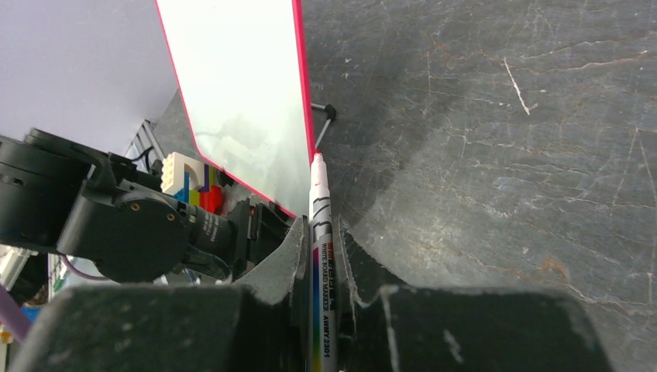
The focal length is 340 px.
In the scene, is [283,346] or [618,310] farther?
[618,310]

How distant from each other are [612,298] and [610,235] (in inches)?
1.73

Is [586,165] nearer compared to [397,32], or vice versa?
[586,165]

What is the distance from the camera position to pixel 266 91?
1.059ft

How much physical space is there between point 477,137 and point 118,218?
306mm

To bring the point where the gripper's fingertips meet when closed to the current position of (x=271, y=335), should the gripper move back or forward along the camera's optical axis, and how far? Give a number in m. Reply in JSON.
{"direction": "back", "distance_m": 0.097}

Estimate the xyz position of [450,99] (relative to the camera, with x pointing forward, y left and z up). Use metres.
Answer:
(0.354, -0.131, 0.093)

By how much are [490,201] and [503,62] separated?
0.465 feet

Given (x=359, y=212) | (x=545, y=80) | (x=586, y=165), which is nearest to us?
(x=586, y=165)

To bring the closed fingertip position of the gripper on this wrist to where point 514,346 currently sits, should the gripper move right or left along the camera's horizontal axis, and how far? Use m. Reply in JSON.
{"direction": "right", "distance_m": 0.019}

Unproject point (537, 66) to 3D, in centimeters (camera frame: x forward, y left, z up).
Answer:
(30.8, -19.5, 11.2)

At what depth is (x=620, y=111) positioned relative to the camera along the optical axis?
0.259m

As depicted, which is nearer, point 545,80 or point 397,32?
point 545,80

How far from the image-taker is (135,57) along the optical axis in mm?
819

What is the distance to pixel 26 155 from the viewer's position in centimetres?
22.8

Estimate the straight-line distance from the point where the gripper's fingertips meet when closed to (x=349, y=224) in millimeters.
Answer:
240

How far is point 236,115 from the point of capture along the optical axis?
1.247ft

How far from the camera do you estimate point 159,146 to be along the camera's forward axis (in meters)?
0.793

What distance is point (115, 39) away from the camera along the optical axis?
776mm

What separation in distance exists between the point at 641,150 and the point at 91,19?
960mm

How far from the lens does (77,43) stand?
742 mm

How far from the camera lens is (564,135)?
278mm

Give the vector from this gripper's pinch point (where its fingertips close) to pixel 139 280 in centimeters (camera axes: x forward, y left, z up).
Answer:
(6.5, 11.9, -4.3)

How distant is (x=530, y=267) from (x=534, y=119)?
0.130 metres

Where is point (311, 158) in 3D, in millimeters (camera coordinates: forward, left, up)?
(314, 15, 27)

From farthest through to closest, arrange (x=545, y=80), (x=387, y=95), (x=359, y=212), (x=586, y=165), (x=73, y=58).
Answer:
(x=73, y=58), (x=387, y=95), (x=359, y=212), (x=545, y=80), (x=586, y=165)

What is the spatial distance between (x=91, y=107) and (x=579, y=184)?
3.215 ft
